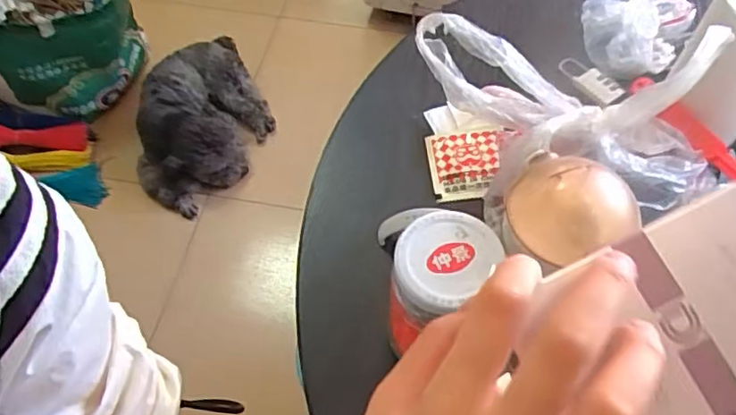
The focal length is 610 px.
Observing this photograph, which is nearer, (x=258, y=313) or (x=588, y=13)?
(x=588, y=13)

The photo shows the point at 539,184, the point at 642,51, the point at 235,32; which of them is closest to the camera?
the point at 539,184

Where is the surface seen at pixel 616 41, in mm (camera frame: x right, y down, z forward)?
(223, -149, 545)

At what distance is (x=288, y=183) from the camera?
1.331 metres

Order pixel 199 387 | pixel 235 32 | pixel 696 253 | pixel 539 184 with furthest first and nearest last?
1. pixel 235 32
2. pixel 199 387
3. pixel 539 184
4. pixel 696 253

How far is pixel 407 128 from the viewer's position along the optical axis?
62.7 centimetres

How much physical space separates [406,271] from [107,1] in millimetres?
1251

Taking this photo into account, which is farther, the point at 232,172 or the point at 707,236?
the point at 232,172

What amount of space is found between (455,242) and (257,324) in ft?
3.041

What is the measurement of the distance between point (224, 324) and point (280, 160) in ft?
1.259

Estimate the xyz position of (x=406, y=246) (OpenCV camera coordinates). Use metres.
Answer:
(0.021, 0.021, 0.323)

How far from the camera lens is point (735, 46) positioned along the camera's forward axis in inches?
16.29

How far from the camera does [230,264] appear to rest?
123.8cm

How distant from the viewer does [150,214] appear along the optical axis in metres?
1.287

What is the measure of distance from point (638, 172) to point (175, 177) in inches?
40.66

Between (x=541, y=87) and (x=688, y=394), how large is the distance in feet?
0.694

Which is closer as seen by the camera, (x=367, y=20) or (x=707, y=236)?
(x=707, y=236)

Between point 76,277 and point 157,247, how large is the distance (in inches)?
38.95

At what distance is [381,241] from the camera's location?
45.4 cm

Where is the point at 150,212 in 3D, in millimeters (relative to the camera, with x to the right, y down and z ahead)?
(-461, 10, 1287)

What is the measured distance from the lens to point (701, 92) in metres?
0.453

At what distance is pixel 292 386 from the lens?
45.31 inches

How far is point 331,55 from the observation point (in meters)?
1.743
